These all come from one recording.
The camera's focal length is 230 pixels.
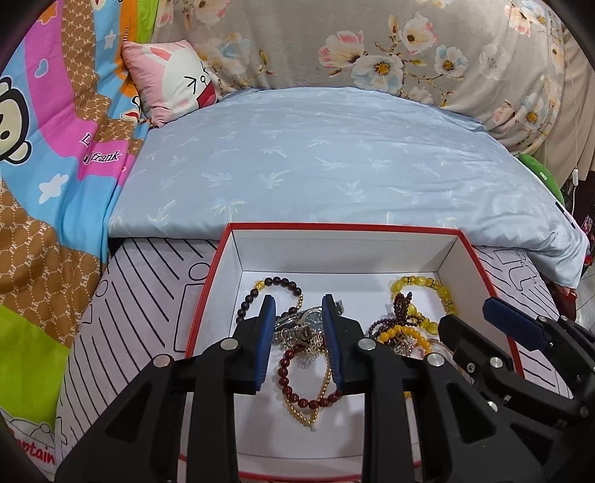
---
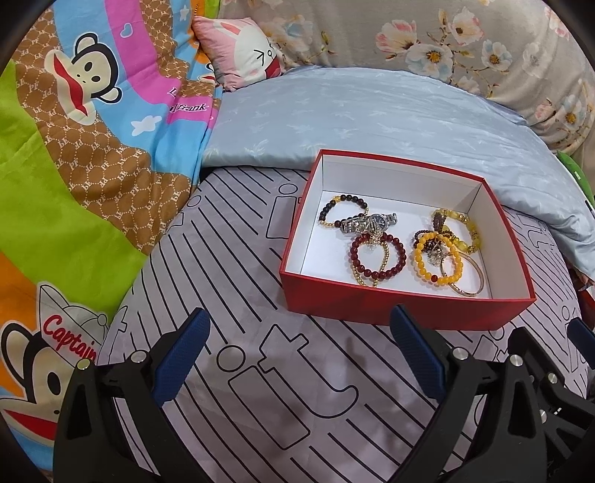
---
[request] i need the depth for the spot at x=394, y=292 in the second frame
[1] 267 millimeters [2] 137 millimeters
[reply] [2] 137 millimeters
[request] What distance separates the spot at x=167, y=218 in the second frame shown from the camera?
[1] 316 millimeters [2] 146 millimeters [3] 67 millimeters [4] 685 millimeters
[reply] [1] 316 millimeters
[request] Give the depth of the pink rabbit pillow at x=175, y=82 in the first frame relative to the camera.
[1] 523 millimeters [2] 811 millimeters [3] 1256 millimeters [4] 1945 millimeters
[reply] [1] 523 millimeters
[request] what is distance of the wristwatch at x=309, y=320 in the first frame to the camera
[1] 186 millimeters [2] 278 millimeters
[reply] [1] 186 millimeters
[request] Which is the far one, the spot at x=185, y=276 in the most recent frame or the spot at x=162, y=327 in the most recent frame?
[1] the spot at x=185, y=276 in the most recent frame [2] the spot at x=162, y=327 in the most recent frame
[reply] [1] the spot at x=185, y=276 in the most recent frame
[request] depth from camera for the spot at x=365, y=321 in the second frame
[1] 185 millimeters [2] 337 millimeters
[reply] [1] 185 millimeters
